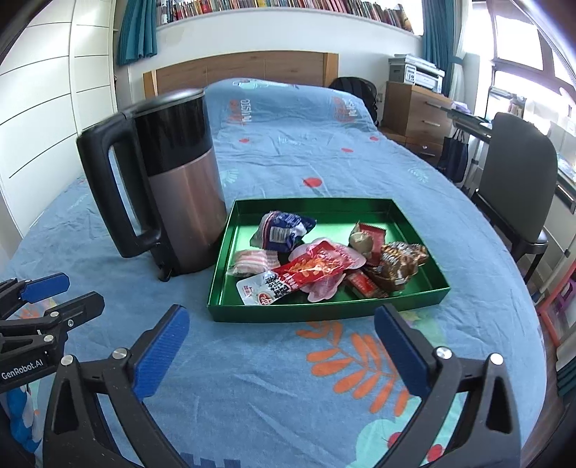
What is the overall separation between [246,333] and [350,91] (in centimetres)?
173.8

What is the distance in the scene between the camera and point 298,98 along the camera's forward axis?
0.96m

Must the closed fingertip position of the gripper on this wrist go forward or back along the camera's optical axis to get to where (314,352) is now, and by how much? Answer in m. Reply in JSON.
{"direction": "forward", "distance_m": 0.072}

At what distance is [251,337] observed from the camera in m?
0.22

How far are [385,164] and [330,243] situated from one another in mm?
448

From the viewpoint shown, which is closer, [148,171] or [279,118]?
[148,171]

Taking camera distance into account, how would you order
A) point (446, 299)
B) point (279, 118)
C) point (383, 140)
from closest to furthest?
1. point (446, 299)
2. point (383, 140)
3. point (279, 118)

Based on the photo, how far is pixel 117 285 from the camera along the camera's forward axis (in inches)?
10.47

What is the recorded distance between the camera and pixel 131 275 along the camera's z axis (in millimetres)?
282

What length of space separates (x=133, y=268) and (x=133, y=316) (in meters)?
0.10

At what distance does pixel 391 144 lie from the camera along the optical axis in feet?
2.45

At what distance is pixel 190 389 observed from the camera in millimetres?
170

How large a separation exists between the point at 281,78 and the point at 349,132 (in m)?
0.91

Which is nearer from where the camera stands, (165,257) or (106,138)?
(106,138)

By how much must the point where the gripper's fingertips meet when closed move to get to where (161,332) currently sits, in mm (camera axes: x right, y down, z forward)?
(-54, 4, -47)

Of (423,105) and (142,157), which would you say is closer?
(142,157)

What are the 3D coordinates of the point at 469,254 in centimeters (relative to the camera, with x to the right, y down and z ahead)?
(33.2, 2.4, 28.7)

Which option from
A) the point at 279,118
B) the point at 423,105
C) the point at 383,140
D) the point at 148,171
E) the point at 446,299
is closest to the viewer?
the point at 148,171

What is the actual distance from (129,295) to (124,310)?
2.6cm

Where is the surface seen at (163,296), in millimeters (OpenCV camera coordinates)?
(-155, 72, 257)

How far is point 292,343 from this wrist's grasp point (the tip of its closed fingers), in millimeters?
107

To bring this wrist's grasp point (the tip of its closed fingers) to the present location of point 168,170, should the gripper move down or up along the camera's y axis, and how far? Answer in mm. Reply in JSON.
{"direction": "up", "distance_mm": 112}

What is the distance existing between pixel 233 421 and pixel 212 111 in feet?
3.98

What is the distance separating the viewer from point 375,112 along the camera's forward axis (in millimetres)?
1445

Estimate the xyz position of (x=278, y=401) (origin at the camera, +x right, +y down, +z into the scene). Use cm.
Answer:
(-0.3, 14.6, 16.3)

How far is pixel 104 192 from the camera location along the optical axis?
14.9 cm

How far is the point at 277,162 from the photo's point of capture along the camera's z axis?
588 millimetres
